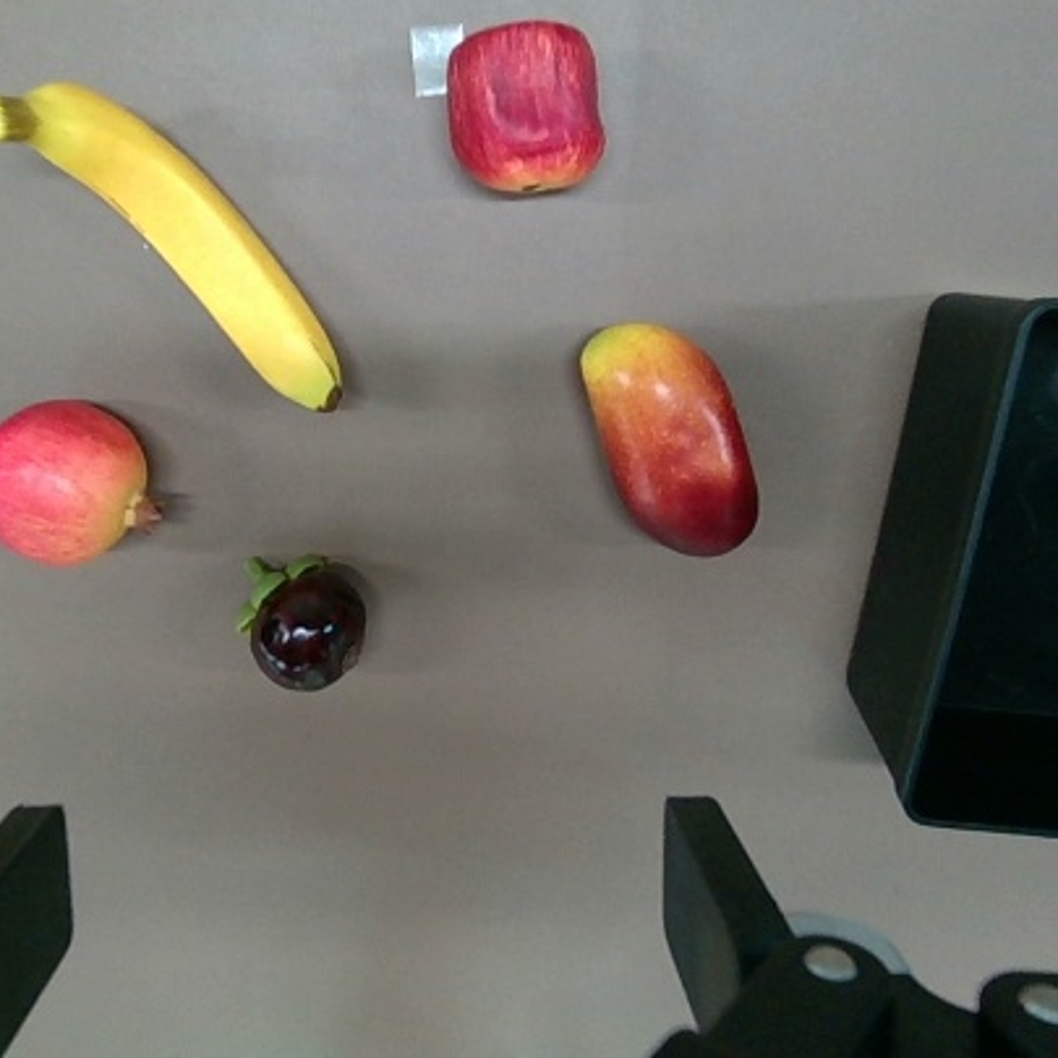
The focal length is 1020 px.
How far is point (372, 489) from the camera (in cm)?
52.5
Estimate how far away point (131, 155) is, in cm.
44.8
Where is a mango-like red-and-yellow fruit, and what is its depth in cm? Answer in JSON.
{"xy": [670, 440], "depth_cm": 45.7}
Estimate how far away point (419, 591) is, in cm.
54.0
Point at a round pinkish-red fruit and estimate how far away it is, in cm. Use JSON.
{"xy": [66, 479], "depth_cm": 46.0}
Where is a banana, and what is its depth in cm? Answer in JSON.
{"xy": [173, 239], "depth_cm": 46.1}
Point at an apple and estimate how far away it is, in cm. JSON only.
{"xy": [526, 103], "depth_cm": 41.8}
